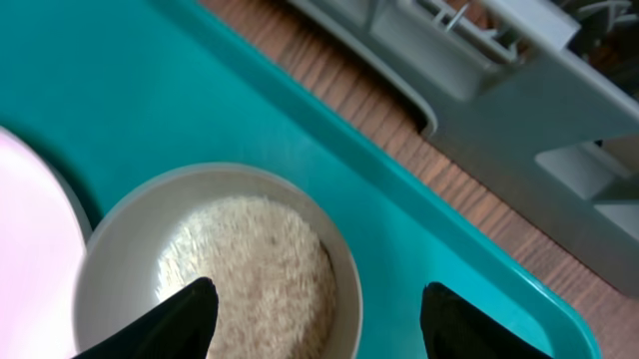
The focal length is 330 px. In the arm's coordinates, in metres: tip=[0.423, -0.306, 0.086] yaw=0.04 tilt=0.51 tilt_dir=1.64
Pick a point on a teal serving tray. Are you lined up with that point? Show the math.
Teal serving tray: pixel (143, 95)
Where the gripper would land: (320, 253)
Error right in the image ~ -0.103 m
Error up in the image ~ 0.086 m
Image right, in the arm's axes = (cos(yaw), sin(yaw)) = (cos(0.04), sin(0.04)) = (0.999, 0.040)
Image up, in the arm's axes = (-sin(yaw), cos(yaw)) = (-0.040, 0.999)
Move = error right * image right + error up * image up = -0.103 * (0.999, 0.040) + 0.086 * (-0.040, 0.999) = (-0.106, 0.082) m
New position = tip + move = (0.423, -0.306) + (-0.106, 0.082) = (0.317, -0.224) m
Distance to move = sqrt((-0.106)**2 + 0.082**2) = 0.134 m
Lined up (within 0.02 m)? 0.134 >= 0.02, so no
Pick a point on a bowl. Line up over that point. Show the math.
Bowl: pixel (116, 297)
Where the gripper would land: (320, 253)
Error right in the image ~ -0.094 m
Error up in the image ~ -0.019 m
Image right, in the arm's axes = (cos(yaw), sin(yaw)) = (cos(0.04), sin(0.04)) = (0.999, 0.040)
Image up, in the arm's axes = (-sin(yaw), cos(yaw)) = (-0.040, 0.999)
Move = error right * image right + error up * image up = -0.094 * (0.999, 0.040) + (-0.019) * (-0.040, 0.999) = (-0.093, -0.023) m
New position = tip + move = (0.423, -0.306) + (-0.093, -0.023) = (0.330, -0.329) m
Distance to move = sqrt((-0.093)**2 + (-0.023)**2) = 0.096 m
Lined up to begin with (within 0.02 m)? 0.096 >= 0.02, so no
